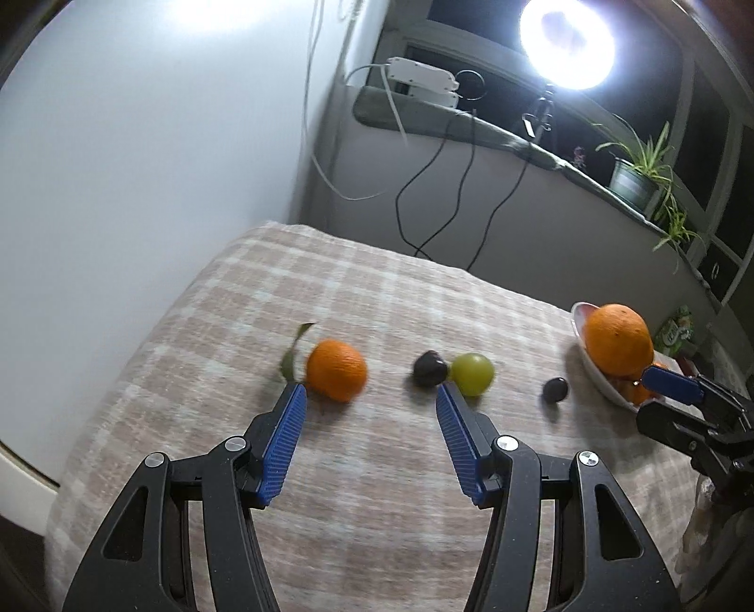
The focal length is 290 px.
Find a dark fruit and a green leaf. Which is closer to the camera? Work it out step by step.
Dark fruit: at (430, 369), depth ≈ 19.1 cm
Green leaf: at (289, 362), depth ≈ 17.0 cm
Depths: 17.0 < 19.1
Closer to the camera: green leaf
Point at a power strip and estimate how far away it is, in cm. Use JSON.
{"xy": [421, 79], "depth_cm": 41.1}
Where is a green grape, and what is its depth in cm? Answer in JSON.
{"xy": [472, 374], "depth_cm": 18.6}
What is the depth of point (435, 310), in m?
0.26
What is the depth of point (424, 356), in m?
0.20
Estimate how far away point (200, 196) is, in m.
0.21
